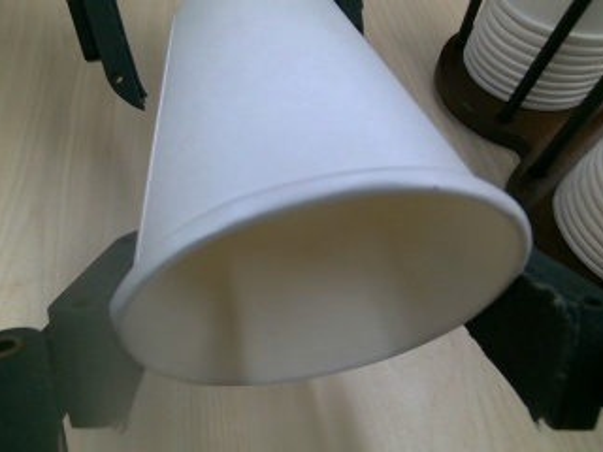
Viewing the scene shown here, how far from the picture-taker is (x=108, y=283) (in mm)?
69

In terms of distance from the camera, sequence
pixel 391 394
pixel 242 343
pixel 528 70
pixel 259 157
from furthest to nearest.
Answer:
1. pixel 528 70
2. pixel 391 394
3. pixel 242 343
4. pixel 259 157

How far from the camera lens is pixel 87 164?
0.216 meters

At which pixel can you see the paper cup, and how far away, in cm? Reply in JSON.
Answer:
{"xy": [300, 189], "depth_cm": 4.8}

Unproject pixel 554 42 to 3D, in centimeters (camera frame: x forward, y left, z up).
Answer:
(18.9, -11.2, 8.2)

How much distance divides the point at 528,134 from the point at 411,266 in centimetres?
17.7

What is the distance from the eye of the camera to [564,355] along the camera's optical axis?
0.233ft

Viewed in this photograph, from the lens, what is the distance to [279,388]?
0.163 m

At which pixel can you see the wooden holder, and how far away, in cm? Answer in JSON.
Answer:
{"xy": [466, 89], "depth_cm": 24.2}

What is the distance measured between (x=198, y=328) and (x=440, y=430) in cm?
12.0

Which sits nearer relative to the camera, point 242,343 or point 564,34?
point 242,343

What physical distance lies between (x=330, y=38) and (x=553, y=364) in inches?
2.73

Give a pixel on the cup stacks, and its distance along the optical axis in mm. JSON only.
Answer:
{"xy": [600, 189], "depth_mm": 171}

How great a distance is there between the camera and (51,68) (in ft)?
0.838

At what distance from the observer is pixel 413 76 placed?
264 mm

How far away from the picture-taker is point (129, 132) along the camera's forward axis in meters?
0.229

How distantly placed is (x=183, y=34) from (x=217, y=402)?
0.133 meters

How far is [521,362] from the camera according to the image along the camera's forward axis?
0.081 meters

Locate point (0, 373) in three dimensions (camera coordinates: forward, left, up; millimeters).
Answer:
(53, 41, -20)

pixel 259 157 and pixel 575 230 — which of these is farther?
pixel 575 230
